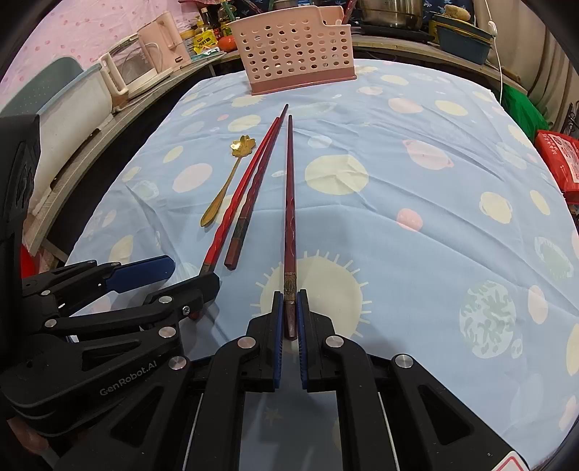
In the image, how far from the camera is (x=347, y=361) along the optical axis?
0.220 ft

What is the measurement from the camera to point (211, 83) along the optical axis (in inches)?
17.90

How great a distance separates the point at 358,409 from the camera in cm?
4.6

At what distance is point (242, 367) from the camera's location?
68 millimetres

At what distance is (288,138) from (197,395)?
228mm

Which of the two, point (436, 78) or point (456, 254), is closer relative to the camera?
point (456, 254)

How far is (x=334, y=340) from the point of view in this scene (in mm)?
78

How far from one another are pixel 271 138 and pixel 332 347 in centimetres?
21.4

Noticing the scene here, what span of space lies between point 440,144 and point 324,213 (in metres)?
0.155

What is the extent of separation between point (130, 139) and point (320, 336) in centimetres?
79.3

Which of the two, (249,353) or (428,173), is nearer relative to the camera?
(249,353)

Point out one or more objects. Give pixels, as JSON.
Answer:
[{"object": "counter", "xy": [398, 46]}]

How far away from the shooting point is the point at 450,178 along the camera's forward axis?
15.3cm

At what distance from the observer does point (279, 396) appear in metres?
0.102

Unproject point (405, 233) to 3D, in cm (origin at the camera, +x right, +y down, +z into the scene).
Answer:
(7.7, -0.7, 13.8)

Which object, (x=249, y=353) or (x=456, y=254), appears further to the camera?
(x=456, y=254)

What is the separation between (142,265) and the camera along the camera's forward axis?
13.6cm

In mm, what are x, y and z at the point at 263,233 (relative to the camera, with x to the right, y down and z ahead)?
(-20, -7, 161)
